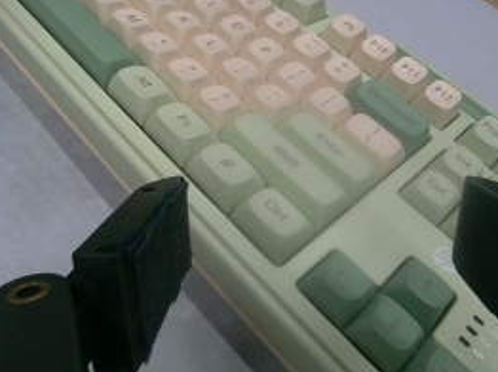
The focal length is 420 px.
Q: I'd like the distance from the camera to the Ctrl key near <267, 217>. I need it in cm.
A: 12.9 cm
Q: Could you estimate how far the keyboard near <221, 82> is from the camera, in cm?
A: 16.7 cm
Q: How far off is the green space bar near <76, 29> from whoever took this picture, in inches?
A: 6.3 in
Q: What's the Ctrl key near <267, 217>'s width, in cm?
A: 2.2 cm
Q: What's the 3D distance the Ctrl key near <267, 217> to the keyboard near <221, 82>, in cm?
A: 6.8 cm
